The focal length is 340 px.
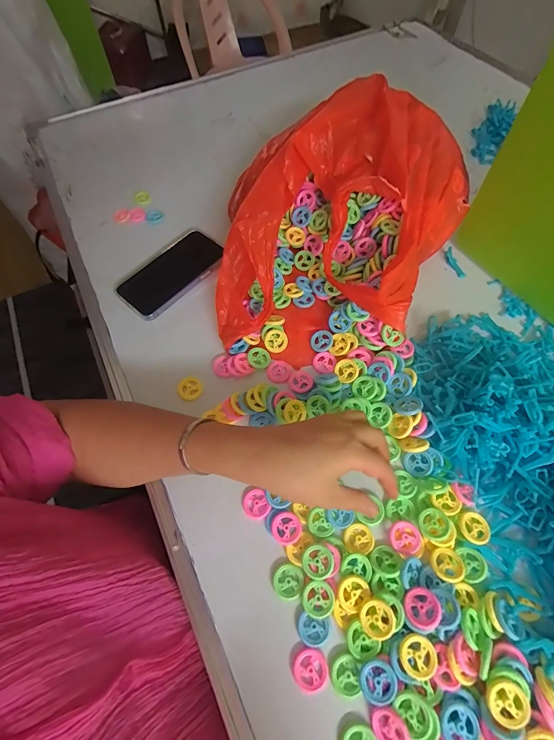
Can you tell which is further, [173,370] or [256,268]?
[173,370]

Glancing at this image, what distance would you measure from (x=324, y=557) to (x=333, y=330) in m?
0.260

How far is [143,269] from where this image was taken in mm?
503

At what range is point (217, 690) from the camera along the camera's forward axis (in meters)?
0.309

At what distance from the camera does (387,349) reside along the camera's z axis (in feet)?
1.368

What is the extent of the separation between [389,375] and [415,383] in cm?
3.0

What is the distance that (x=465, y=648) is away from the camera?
0.285 m

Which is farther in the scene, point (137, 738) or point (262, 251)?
point (262, 251)

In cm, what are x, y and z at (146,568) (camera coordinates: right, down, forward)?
(-11.8, 17.9, 30.8)

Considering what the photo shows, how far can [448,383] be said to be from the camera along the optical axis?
0.380 m

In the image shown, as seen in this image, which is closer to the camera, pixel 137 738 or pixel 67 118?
pixel 137 738

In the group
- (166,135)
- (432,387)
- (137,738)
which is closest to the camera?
(137,738)

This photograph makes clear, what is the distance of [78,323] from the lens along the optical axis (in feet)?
3.651

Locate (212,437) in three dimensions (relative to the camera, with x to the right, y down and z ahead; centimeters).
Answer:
(-5.7, 5.9, 29.8)

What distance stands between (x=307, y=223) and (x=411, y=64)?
69.2 centimetres

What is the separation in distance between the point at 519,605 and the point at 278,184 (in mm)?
499

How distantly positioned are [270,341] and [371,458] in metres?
0.208

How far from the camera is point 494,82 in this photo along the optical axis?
0.758 m

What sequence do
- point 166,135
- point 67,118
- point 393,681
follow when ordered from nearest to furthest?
point 393,681, point 67,118, point 166,135

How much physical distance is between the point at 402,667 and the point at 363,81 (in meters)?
0.669

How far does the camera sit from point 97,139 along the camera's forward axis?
32.89 inches

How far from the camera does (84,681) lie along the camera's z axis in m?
0.229

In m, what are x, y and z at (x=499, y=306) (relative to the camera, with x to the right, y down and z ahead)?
(0.304, -0.087, 0.466)
